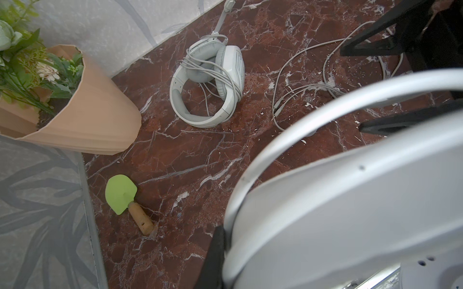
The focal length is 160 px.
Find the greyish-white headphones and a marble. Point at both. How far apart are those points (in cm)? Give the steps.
Greyish-white headphones: pixel (213, 60), depth ≈ 37.5 cm
Marble: pixel (185, 164), depth ≈ 40.0 cm
Difference in the image plane ≈ 23.7 cm
Depth difference = 40.0 - 37.5 = 2.5 cm
Total distance = √(difference in the image plane² + depth difference²) = √(23.7² + 2.5²) = 23.8 cm
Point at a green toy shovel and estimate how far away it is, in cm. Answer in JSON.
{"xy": [121, 188], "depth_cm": 40.6}
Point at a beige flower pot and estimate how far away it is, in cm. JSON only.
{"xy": [97, 124], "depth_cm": 33.3}
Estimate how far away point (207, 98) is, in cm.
44.8
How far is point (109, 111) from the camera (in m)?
0.349
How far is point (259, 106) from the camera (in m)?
0.409
